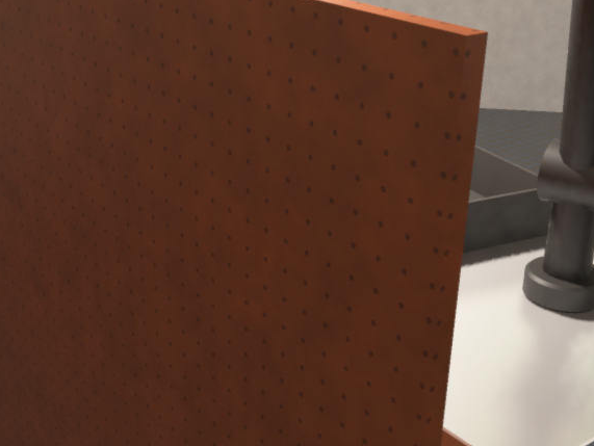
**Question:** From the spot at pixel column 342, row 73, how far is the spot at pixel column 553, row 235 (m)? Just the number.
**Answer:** 0.547

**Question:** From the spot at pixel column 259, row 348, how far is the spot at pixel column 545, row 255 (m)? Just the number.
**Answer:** 0.462

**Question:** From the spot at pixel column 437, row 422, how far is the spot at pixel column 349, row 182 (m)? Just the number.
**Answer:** 0.194

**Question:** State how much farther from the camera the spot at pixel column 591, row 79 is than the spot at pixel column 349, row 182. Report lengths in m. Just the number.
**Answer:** 0.318

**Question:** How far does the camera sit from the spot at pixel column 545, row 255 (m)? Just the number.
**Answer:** 1.165

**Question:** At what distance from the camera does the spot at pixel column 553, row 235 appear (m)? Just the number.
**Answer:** 1.142

